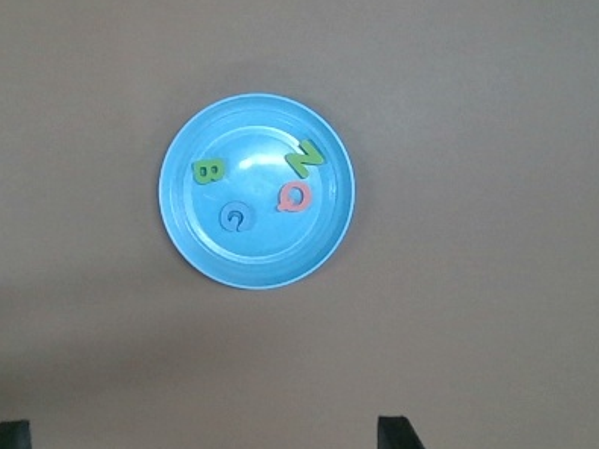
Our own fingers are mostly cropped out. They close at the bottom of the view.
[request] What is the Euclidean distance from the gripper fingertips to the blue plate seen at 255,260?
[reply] approx. 45.0 cm
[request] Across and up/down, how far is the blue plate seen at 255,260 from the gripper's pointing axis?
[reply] right 2.8 cm, down 4.0 cm
